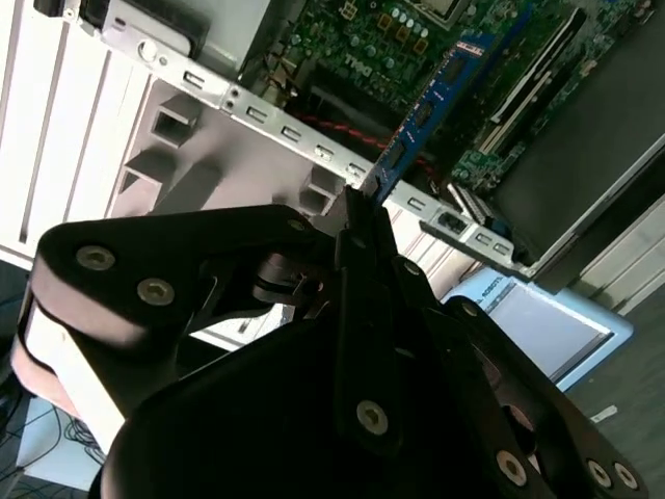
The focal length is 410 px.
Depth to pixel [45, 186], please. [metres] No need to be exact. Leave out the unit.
0.44
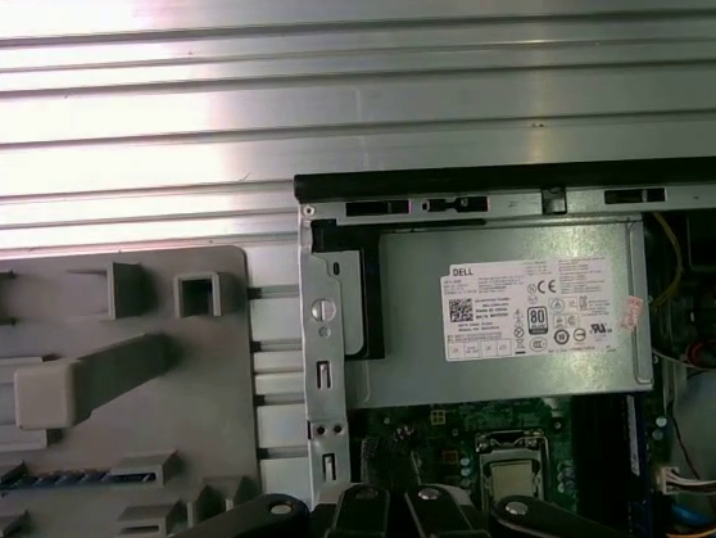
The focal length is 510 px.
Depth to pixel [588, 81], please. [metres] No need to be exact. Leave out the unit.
0.39
